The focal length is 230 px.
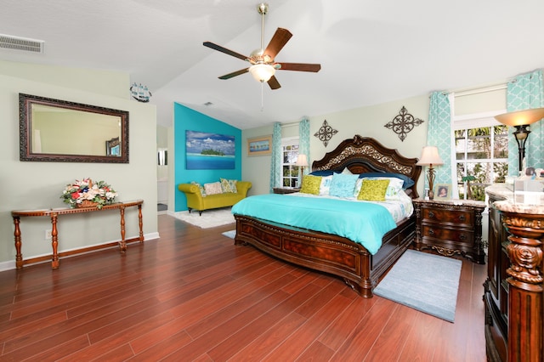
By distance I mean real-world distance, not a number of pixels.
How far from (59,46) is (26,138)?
125cm

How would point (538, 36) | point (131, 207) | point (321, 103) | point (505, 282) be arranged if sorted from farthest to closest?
point (321, 103) → point (131, 207) → point (538, 36) → point (505, 282)

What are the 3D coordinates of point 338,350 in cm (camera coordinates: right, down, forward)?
(45, 115, 154)

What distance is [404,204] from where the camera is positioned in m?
3.38

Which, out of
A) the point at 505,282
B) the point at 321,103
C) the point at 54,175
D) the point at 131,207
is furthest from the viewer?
the point at 321,103

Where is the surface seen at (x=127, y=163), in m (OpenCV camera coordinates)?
(-2.41, -0.29, 3.78)

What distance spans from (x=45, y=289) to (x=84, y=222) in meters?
1.27

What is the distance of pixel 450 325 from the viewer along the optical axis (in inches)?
70.2

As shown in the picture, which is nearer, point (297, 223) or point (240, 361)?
point (240, 361)

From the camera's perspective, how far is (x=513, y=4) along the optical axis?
230cm

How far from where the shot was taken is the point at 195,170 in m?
6.73

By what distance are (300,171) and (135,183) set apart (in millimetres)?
3667

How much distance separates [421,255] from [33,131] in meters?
5.53

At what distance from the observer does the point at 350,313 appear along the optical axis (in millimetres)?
1932

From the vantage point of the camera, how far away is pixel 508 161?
10.6 ft

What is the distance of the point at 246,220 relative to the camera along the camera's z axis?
351 cm

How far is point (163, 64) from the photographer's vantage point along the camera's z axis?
12.6 feet

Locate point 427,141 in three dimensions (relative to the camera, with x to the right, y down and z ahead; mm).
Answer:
(2692, -682, 3898)

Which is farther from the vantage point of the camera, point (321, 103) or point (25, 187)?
point (321, 103)

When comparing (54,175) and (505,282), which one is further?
(54,175)

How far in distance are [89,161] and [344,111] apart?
486cm

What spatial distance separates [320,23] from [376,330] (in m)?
3.39

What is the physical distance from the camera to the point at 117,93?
3801mm
